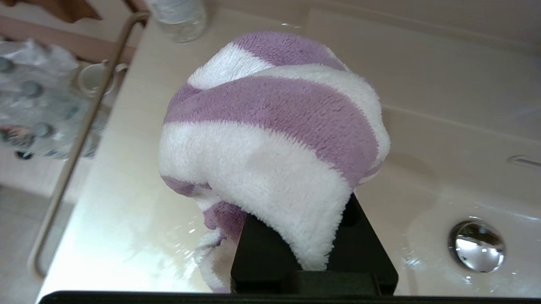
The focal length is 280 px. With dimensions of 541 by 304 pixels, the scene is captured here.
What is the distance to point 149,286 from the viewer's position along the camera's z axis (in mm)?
330

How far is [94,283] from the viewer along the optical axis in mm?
333

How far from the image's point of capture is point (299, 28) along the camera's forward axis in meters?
0.405
